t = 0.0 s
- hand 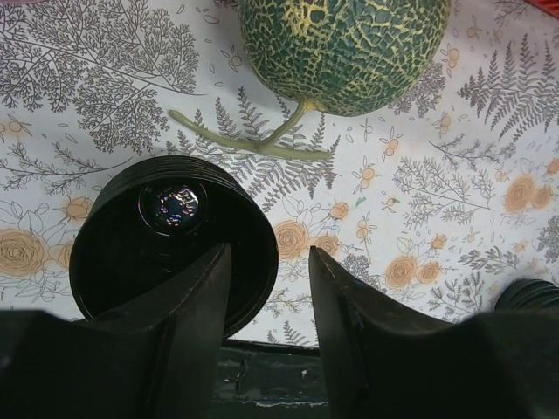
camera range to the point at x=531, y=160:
39 centimetres
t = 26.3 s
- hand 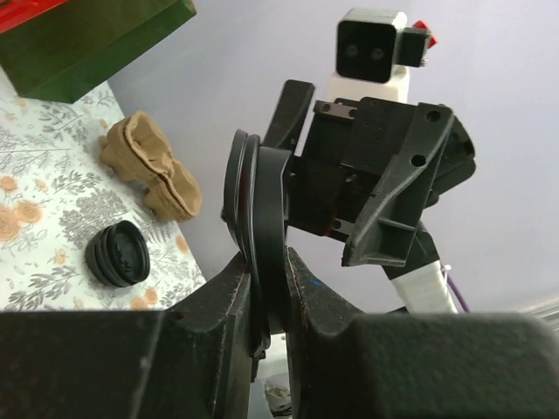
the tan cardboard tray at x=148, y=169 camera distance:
58 centimetres
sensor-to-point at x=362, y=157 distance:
23 centimetres
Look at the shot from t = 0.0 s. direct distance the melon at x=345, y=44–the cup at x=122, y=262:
16 centimetres
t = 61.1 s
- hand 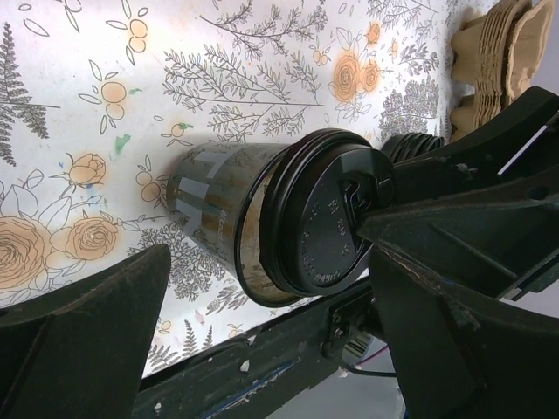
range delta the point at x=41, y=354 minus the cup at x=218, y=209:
-9 centimetres
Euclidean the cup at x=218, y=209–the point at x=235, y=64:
12 centimetres
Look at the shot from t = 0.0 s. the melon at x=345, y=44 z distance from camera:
16 centimetres
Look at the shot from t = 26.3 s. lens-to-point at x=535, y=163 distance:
65 centimetres
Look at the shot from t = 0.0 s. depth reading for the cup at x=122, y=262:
18 centimetres
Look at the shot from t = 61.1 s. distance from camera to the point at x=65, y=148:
17 centimetres
